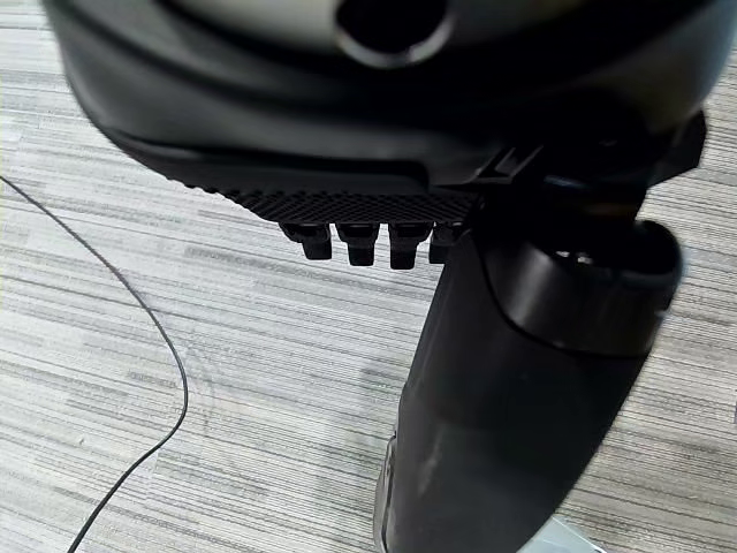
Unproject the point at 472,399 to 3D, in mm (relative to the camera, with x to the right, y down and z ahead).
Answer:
(15, 18, 60)

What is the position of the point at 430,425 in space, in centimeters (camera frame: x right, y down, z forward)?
(0.9, 2.5, 6.7)

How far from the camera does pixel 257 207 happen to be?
81mm

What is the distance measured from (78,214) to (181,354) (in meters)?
0.312

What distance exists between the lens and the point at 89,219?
0.596 meters

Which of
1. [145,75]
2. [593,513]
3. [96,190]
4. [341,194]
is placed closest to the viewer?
[145,75]

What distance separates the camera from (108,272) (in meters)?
0.583

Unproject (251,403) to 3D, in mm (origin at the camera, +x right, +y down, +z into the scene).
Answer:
(-210, 171, 549)

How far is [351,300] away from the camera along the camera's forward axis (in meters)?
0.565

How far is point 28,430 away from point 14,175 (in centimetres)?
44.8

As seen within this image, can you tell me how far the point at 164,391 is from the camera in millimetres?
550

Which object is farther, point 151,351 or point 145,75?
point 151,351

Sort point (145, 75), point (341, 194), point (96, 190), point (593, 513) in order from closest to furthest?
point (145, 75)
point (341, 194)
point (593, 513)
point (96, 190)

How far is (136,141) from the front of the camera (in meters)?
0.052

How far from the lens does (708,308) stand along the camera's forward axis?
51.5cm

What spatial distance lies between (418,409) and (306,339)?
0.507 m

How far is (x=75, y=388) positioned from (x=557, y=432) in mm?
739

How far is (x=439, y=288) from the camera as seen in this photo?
69mm

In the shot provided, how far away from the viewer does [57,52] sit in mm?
641

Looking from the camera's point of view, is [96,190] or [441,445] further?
[96,190]

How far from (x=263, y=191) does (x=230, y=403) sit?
1.852 ft

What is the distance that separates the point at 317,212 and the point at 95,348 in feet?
2.213
